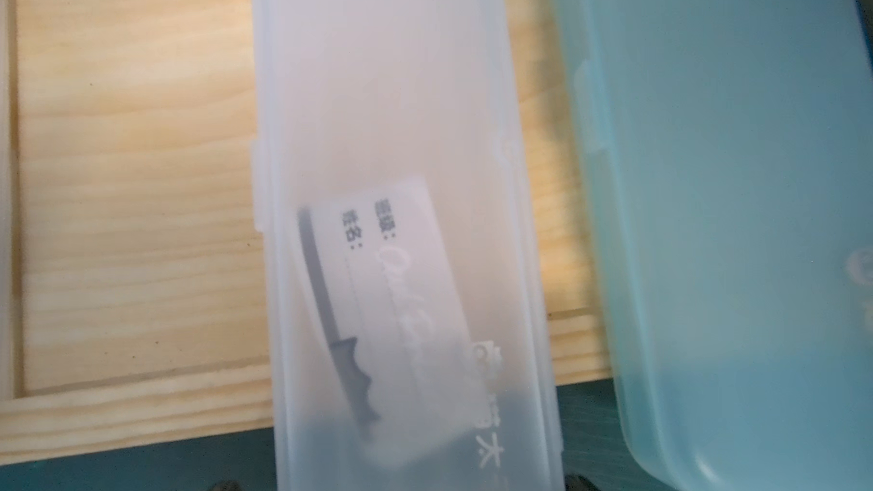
Prompt: How far into the scene is the light blue case located at (720, 82), counting from the camera? Tell me briefly.
Response: It's roughly 0.090m from the lens.

Prompt: I'd like to know the vertical offset, gripper frame, from my fingers' line to the light blue case located at (720, 82). Tell me briefly.
Response: I'd say 0.095m up.

Prompt: Figure out whether the light blue case located at (720, 82) lies left or right of the hand. Tell me briefly.
Response: That's right.

